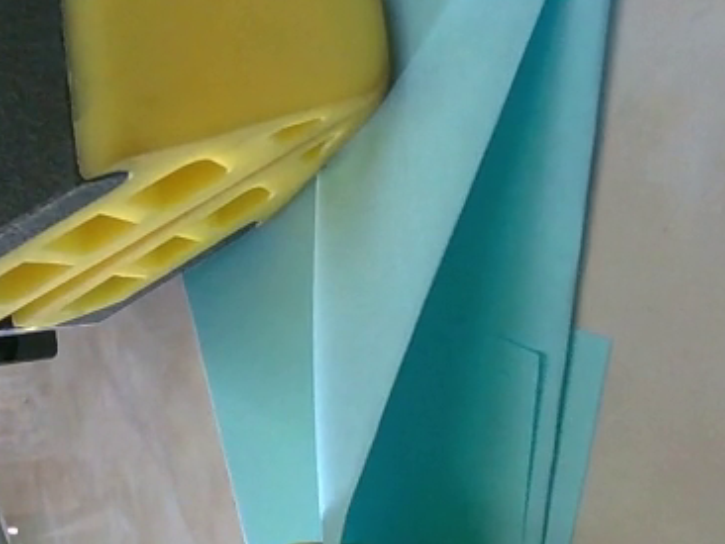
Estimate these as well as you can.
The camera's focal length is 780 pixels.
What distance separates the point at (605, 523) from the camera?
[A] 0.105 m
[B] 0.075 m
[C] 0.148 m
[B]
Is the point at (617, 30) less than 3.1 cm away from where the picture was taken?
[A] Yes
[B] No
[B]
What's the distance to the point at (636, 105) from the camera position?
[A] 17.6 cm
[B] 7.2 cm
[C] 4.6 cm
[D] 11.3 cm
[B]
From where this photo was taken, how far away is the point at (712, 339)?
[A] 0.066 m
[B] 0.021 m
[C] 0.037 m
[A]
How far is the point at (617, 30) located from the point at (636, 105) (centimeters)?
0.8 cm
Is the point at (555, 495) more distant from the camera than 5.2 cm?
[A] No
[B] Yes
[B]
